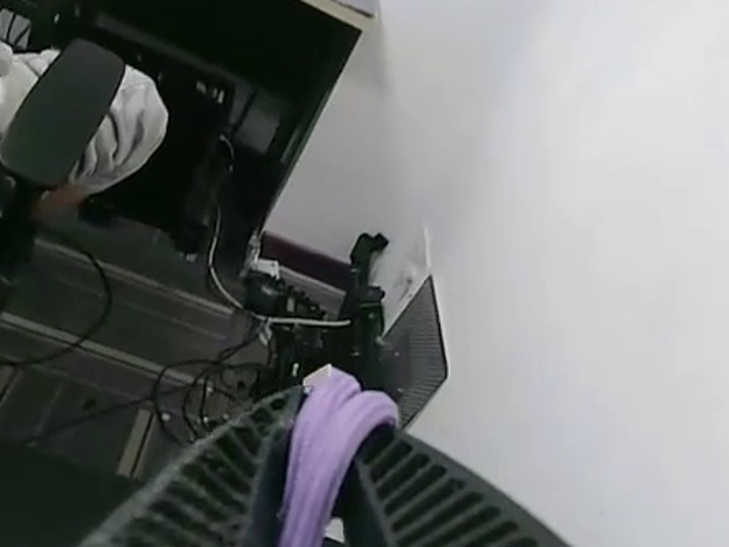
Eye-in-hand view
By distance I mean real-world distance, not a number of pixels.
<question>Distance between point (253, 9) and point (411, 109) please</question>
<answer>That's roughly 0.42 m.</answer>
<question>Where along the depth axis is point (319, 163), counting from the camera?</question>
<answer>The depth is 1.85 m.</answer>
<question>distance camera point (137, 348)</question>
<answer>About 1.65 m.</answer>
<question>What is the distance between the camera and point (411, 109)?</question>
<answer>It's about 1.68 m away.</answer>
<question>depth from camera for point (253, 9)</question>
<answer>Close to 1.68 m.</answer>
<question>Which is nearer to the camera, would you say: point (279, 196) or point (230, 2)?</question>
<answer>I'd say point (230, 2).</answer>
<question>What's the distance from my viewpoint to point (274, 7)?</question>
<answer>Approximately 1.68 m.</answer>
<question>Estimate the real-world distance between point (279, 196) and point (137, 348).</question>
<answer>I get 0.54 m.</answer>
